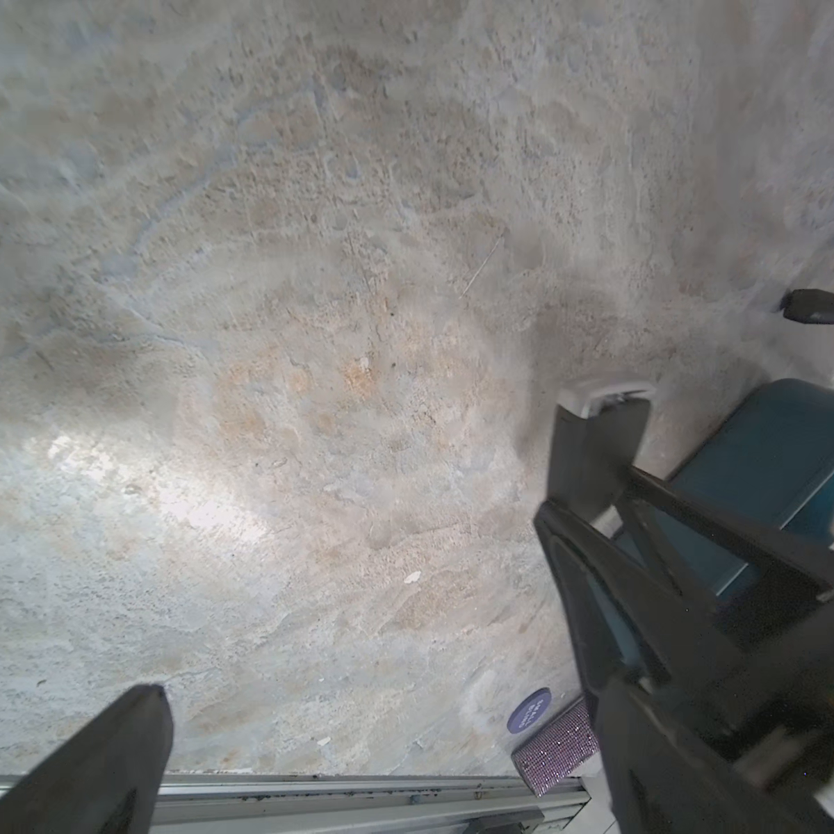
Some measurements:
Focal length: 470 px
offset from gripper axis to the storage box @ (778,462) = Right: 23.6 cm / down: 5.1 cm.
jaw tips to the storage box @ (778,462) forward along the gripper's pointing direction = 18.0 cm.
